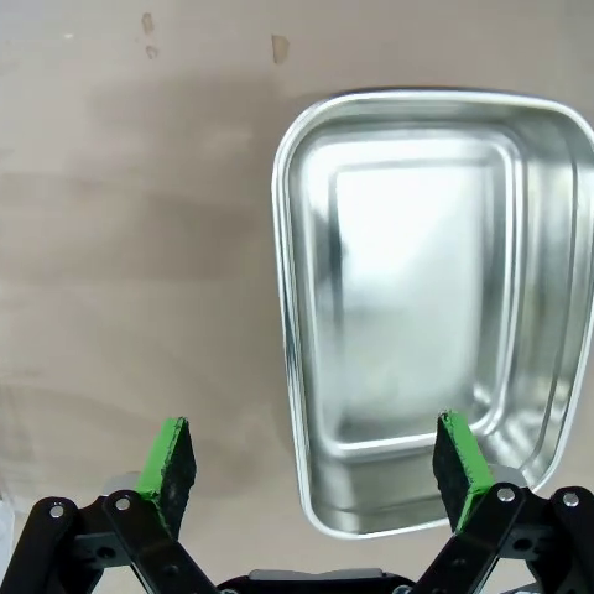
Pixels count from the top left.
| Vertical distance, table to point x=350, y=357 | 0 cm. |
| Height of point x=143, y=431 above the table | 0 cm. |
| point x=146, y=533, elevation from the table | 13 cm. |
